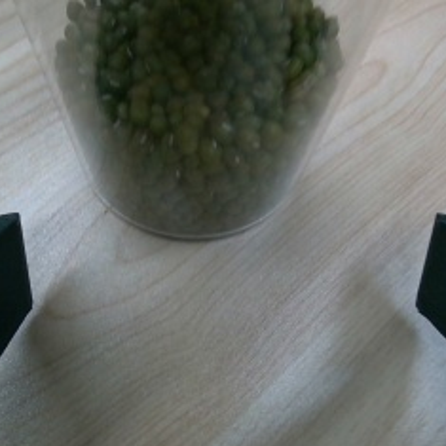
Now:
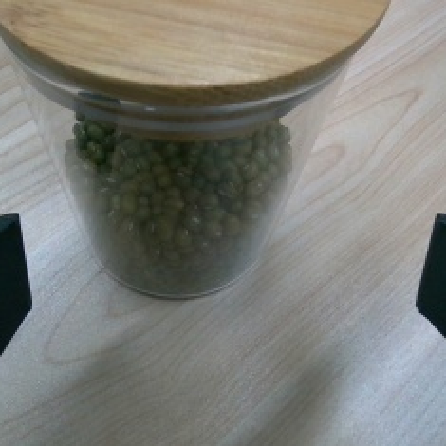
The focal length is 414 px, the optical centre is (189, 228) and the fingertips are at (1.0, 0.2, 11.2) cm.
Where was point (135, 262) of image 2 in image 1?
[149, 192]
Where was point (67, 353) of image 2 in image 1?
[71, 306]
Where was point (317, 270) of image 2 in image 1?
[361, 204]
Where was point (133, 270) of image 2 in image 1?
[146, 203]
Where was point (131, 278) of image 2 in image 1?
[143, 215]
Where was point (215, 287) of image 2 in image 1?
[243, 225]
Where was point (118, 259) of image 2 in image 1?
[127, 190]
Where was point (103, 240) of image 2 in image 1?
[109, 165]
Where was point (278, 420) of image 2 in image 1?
[321, 375]
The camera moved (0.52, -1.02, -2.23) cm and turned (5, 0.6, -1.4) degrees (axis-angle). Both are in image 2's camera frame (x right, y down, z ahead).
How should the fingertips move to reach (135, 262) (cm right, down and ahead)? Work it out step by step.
In image 1: (149, 192)
Lens distortion: small
With the camera's turn undone = (149, 192) rotated by (-5, -0.6, 1.4) degrees = (145, 227)
Parallax in y = 227 - 262 = -35 px
Pixels from centre = 227 - 228 = -1 px
Depth = (focal length * move down - pixels from centre * move ahead) / parallax = (414 * (-1.02) - (-1) * (-2.23)) / (-35) = (-422.28 - 2.23) / (-35) = -424.51 / (-35) = 12.1 cm
Right of the camera = (x - centre x) * depth / focal length = (135 - 189) * 12.1 / 414 = -1.6 cm
Down from the camera = (y - centre y) * depth / focal length = (262 - 228) * 12.1 / 414 = 1.0 cm
From the fingertips = (right, down, depth) - fingertips = (-1.6, 1.0, 12.1) - (1.0, 0.2, 11.2) = (-2.6, 0.8, 0.9) cm
Between the fingers? maybe
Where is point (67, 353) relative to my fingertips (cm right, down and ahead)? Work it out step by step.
In image 1: (71, 306)
Lens distortion: small
With the camera's turn undone = (71, 306) rotated by (-5, -0.6, 1.4) degrees = (61, 341)
Parallax in y = 341 - 353 = -12 px
Pixels from centre = 341 - 228 = 113 px
Depth = (focal length * move down - pixels from centre * move ahead) / parallax = (414 * (-1.02) - 113 * (-2.23)) / (-12) = (-422.28 - (-251.99)) / (-12) = -170.29 / (-12) = 14.2 cm
Right of the camera = (x - centre x) * depth / focal length = (67 - 189) * 14.2 / 414 = -4.2 cm
Down from the camera = (y - centre y) * depth / focal length = (353 - 228) * 14.2 / 414 = 4.3 cm
From the fingertips = (right, down, depth) - fingertips = (-4.2, 4.3, 14.2) - (1.0, 0.2, 11.2) = (-5.2, 4.1, 3.0) cm
Between the fingers? no
